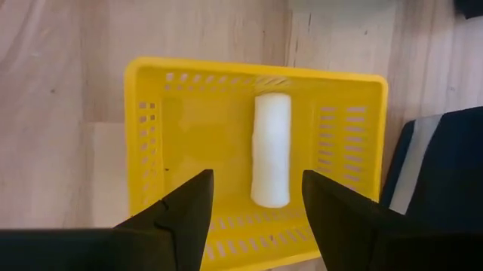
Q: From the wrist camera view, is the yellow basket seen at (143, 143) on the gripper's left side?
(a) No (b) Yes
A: b
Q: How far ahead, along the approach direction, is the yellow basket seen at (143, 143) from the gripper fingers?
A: 14mm.
